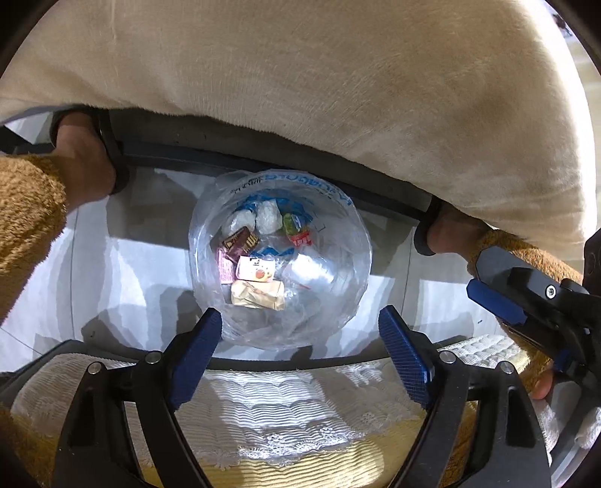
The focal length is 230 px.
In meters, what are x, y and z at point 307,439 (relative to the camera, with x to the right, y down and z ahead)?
(0.006, 0.207, 0.192)

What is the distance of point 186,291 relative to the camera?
38.9cm

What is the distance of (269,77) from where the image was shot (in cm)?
7.8

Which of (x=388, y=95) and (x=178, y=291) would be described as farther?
(x=178, y=291)

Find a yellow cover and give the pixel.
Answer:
(313, 465)

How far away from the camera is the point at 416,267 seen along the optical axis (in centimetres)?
56.5

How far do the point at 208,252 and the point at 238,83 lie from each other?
0.252 metres

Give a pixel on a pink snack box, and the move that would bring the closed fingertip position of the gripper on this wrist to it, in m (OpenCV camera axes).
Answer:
(254, 270), offset (-0.081, -0.001, 0.266)

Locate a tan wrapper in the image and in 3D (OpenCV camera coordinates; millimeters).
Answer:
(257,295), at (-76, 76, 388)

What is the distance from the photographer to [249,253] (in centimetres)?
39.1

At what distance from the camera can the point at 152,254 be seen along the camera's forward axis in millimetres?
365

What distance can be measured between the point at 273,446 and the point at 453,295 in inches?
27.96

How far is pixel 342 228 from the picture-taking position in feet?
1.159

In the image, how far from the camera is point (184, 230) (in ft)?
1.252

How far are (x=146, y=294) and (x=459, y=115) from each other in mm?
488

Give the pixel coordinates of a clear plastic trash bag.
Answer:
(349, 262)

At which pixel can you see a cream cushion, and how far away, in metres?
(300,94), 0.089 metres

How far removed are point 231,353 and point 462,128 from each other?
1.559ft

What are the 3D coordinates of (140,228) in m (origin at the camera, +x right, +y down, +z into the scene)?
(-0.299, -0.042, 0.354)

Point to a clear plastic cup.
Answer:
[312,268]

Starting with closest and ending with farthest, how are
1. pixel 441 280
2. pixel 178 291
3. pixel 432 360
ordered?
pixel 432 360
pixel 178 291
pixel 441 280

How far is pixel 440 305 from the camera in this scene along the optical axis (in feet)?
2.016

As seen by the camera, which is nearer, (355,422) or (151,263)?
(355,422)
